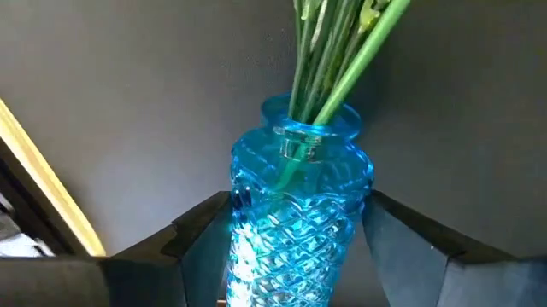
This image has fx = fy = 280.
(1) Wrist camera view: which way, up or down, to aim the gripper at the blue vase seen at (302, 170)?
Solution: It's up.
(2) alignment move for the stem seen at (331, 105)? Measure in m.
Solution: 0.006 meters right and 0.042 meters up should do it.
